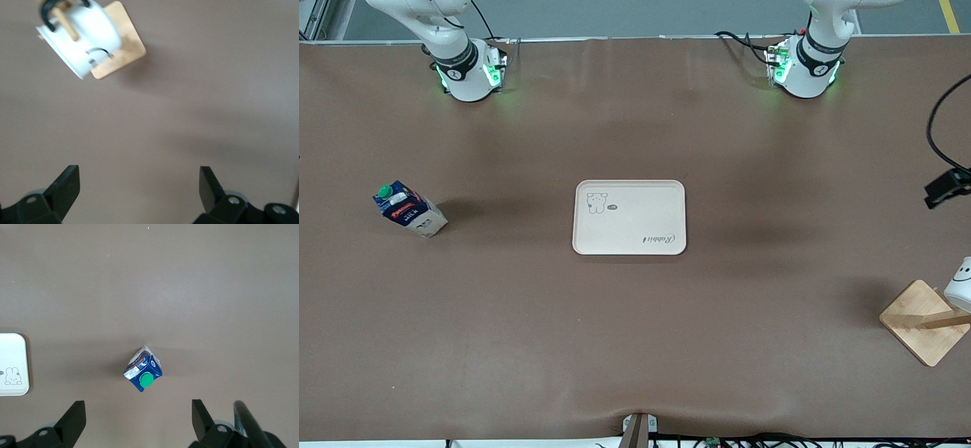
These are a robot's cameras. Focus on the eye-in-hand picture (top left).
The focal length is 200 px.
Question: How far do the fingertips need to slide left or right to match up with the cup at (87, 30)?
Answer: Left by 77 millimetres.

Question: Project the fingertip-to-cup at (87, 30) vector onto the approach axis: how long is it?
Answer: 123 millimetres.

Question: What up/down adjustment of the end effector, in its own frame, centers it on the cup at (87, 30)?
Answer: Up by 146 millimetres.

